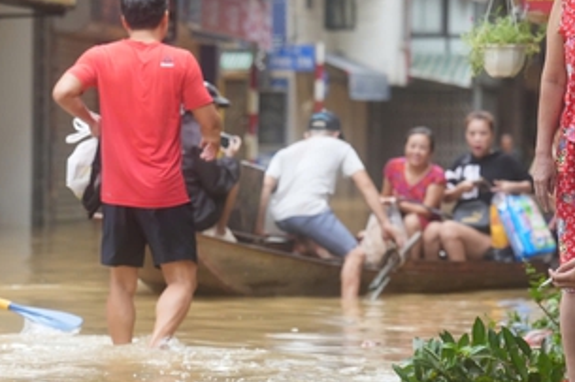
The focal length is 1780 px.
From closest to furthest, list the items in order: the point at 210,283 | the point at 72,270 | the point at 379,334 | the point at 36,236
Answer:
the point at 379,334
the point at 210,283
the point at 72,270
the point at 36,236

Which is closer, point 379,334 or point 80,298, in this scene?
point 379,334

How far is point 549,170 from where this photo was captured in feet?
20.7

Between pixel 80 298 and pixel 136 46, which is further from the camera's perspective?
pixel 80 298

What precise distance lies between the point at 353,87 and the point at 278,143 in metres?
2.36

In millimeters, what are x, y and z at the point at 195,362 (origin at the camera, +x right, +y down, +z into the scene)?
(-437, 811, 8429)

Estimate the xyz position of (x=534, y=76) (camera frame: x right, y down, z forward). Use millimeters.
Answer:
(1580, -736, 11419)

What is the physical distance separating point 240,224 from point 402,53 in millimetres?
28275

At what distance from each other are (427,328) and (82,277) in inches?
197

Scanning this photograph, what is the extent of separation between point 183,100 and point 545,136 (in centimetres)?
269

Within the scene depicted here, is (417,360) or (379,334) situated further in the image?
(379,334)

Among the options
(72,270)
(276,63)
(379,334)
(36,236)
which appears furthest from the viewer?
(276,63)

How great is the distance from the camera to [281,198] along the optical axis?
1360 cm

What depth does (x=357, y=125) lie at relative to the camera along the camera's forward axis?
44.0 metres

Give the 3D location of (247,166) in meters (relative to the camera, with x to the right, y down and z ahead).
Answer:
(-0.32, -0.20, 14.53)

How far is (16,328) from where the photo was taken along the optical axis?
1083 cm

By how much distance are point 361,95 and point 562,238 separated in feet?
108

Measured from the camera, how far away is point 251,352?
9154mm

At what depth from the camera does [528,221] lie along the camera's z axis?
1399cm

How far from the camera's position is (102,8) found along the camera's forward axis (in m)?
25.4

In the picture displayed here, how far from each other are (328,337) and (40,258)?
7.70 metres

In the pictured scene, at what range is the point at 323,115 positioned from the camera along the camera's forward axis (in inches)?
546

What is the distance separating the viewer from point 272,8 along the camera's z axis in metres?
34.8
